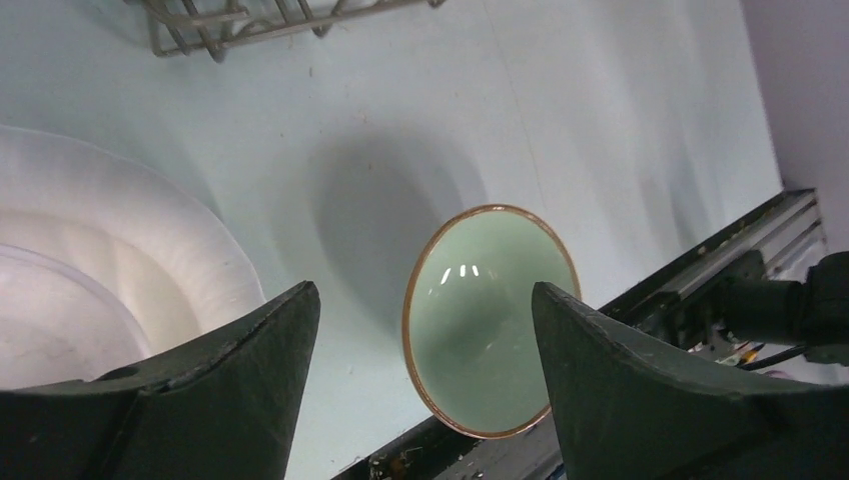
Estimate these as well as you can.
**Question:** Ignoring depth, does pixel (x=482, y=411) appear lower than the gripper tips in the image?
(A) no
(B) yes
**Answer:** B

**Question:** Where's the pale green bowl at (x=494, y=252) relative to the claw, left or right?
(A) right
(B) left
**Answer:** A

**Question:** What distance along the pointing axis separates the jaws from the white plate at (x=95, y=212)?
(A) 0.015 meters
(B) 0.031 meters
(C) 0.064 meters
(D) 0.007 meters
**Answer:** B

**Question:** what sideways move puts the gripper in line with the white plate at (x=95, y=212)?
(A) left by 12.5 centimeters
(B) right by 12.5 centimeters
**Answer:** A

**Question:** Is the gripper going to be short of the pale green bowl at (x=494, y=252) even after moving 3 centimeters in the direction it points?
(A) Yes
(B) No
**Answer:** A

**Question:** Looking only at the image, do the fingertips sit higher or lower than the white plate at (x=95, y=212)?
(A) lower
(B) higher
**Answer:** A

